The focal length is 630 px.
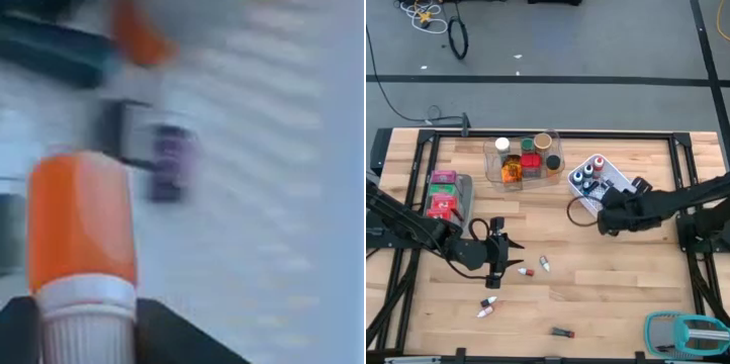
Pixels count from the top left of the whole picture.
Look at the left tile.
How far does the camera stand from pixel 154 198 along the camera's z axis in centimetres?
22.8

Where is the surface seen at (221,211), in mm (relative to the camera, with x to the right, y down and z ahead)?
(12, 10, 224)

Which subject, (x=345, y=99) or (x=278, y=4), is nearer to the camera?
(x=345, y=99)

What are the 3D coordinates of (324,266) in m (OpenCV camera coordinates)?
(0.037, 0.023, 0.184)

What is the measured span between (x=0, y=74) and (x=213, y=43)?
0.246 ft

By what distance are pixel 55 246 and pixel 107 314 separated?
15 millimetres

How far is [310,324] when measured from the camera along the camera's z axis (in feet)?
0.589

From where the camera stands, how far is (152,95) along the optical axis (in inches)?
9.82

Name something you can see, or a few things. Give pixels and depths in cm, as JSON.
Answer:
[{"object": "small orange-capped vial", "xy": [82, 258], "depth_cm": 10.0}]

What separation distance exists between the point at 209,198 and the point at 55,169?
0.406 feet

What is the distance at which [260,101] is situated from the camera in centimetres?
22.7

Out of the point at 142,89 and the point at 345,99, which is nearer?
the point at 345,99

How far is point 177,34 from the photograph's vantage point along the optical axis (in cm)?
22.6

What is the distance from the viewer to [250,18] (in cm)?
23.3

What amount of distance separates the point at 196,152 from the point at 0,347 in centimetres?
16.6

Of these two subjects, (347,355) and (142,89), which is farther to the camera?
(142,89)

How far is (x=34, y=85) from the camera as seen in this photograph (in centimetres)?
22.5

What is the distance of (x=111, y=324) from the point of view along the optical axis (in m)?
0.095
